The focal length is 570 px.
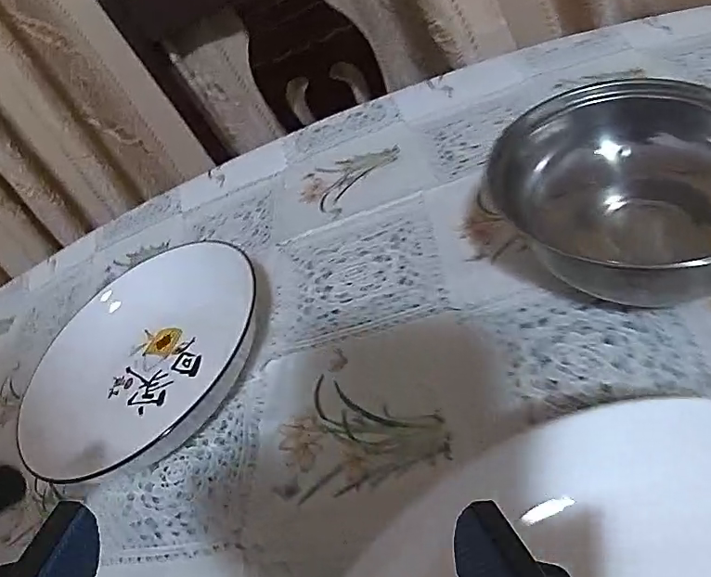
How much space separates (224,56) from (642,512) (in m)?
0.738

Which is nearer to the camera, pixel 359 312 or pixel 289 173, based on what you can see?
pixel 359 312

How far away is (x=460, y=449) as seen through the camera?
8.62 inches

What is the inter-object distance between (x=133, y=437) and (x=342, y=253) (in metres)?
0.164

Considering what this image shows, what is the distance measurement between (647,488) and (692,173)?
16.3cm

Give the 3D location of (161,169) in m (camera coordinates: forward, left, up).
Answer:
(0.801, 0.281, 0.182)

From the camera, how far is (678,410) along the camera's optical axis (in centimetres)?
15.3

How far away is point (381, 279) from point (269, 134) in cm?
54.0

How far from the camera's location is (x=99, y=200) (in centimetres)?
75.5

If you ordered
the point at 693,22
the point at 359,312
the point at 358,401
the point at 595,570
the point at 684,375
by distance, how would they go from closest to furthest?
the point at 595,570, the point at 684,375, the point at 358,401, the point at 359,312, the point at 693,22

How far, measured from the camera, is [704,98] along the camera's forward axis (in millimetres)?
236

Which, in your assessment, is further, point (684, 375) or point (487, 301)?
point (487, 301)

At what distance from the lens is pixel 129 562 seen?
23.6 centimetres

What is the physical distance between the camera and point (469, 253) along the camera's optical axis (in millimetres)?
301

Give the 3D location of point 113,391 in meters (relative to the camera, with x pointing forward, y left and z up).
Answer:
(0.333, 0.152, -0.064)

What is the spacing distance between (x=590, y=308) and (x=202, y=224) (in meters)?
0.321

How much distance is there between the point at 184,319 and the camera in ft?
1.168

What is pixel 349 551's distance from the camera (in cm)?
20.3

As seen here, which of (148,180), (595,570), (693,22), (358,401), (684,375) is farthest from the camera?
(148,180)

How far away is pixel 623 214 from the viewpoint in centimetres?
26.3

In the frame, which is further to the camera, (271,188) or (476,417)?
(271,188)

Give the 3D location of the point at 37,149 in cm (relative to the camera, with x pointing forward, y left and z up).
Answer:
(70.8, 44.2, 21.1)

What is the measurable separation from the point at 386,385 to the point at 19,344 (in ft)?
1.251
